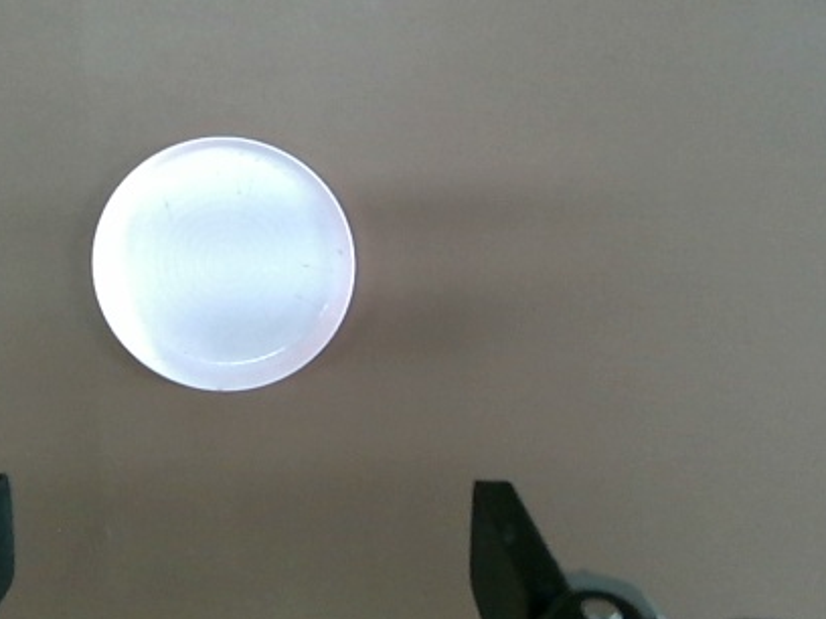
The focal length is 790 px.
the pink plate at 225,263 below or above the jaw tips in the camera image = Above.
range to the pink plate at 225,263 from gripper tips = 16 inches.
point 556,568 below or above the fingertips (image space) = Below.
